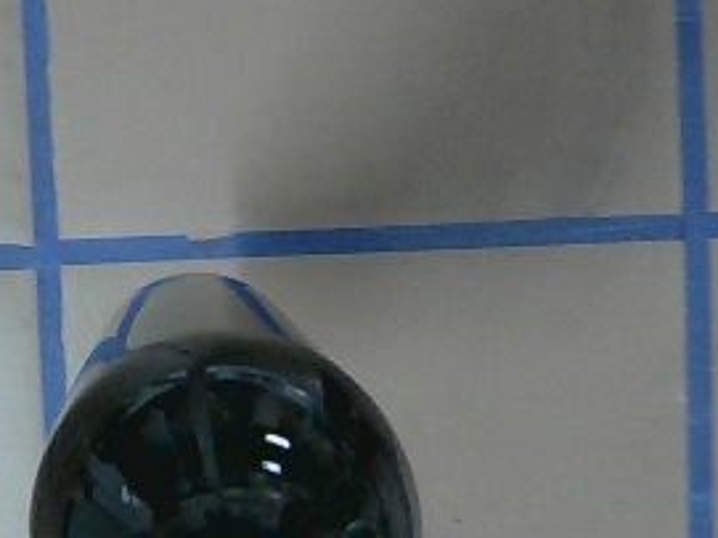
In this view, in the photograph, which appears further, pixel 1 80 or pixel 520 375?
pixel 520 375

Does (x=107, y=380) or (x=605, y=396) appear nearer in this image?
(x=107, y=380)

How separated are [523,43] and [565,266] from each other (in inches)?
3.35

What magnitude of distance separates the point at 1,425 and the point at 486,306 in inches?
7.53

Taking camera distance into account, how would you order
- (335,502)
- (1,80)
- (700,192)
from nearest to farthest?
(335,502) → (1,80) → (700,192)

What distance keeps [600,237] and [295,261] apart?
0.375 ft

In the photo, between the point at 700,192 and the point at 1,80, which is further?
the point at 700,192

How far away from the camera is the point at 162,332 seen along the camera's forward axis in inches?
10.46

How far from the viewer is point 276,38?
17.95 inches

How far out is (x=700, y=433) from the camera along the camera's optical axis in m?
0.491

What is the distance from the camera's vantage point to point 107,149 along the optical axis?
45.5 centimetres

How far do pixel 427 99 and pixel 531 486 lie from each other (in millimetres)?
153

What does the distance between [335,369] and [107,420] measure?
0.046 meters

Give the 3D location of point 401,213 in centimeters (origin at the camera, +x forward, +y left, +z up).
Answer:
(46.9, -1.6, 2.1)

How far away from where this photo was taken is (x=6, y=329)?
0.460 metres

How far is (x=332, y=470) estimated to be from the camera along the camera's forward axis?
224 mm

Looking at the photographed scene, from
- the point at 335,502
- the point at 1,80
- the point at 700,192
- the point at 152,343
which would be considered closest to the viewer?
the point at 335,502

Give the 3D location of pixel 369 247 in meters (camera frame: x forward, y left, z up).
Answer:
(0.469, -0.004, 0.008)

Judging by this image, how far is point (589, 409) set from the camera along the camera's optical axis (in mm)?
485

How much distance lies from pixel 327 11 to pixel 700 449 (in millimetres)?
217

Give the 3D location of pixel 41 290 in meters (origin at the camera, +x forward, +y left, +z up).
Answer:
(0.459, 0.121, -0.009)

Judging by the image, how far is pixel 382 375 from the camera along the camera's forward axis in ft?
1.562

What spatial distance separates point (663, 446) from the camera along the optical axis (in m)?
0.490
